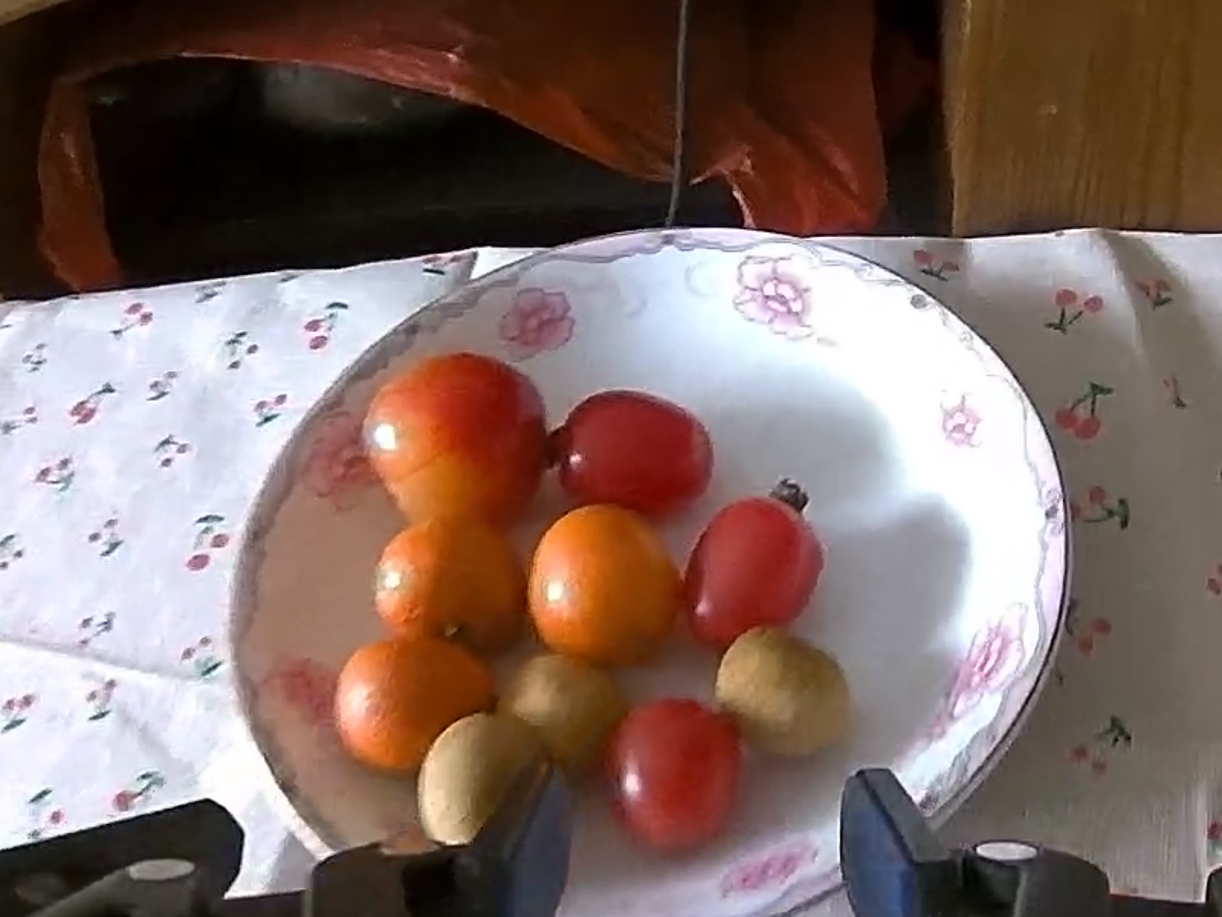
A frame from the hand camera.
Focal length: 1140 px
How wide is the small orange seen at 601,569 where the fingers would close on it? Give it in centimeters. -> 3 centimeters.
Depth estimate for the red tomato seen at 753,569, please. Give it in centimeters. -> 23 centimeters.
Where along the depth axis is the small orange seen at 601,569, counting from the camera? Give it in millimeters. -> 225 millimeters.
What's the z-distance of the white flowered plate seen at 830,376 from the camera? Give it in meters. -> 0.27 meters.
